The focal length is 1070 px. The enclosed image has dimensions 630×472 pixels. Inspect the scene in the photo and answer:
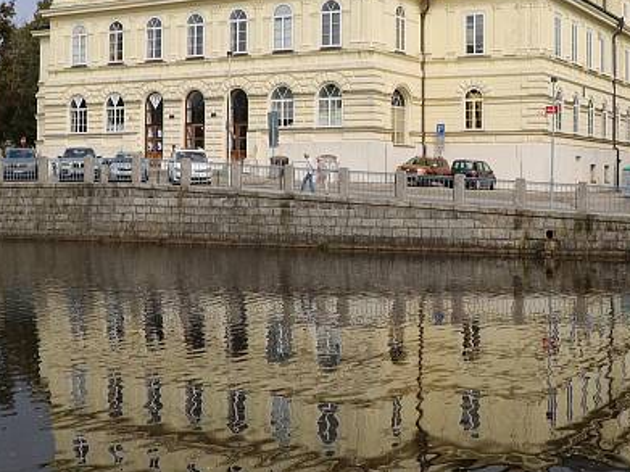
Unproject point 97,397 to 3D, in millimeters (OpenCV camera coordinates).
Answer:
(-2576, 1908, 12898)

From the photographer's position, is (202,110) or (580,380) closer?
(580,380)

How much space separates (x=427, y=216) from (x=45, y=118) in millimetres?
31754

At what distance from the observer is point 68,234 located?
1600 inches

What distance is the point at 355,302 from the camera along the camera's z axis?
22589mm

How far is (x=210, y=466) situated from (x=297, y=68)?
1664 inches

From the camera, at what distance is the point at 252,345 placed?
16.7m

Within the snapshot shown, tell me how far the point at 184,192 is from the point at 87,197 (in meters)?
4.35

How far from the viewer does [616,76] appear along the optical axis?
60303mm

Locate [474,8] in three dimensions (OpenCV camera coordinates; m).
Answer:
(7.66, -10.93, 50.76)

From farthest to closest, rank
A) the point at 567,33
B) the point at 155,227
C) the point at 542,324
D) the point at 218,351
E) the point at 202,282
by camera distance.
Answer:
the point at 567,33 > the point at 155,227 > the point at 202,282 > the point at 542,324 > the point at 218,351

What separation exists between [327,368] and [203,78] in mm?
40850

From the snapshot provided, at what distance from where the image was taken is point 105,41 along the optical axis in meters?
57.3

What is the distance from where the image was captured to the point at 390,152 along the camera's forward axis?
49909mm

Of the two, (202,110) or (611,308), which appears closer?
(611,308)

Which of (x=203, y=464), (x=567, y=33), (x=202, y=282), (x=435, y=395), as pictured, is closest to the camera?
(x=203, y=464)

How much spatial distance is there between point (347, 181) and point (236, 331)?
1811 centimetres

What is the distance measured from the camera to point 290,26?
5126cm

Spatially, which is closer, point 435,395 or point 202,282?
point 435,395

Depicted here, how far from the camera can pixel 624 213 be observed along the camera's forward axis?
3216 centimetres

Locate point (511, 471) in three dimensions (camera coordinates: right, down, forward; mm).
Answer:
(1815, 2169, 9858)

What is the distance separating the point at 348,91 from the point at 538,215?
18.2 m

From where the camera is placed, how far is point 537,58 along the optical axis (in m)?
49.4
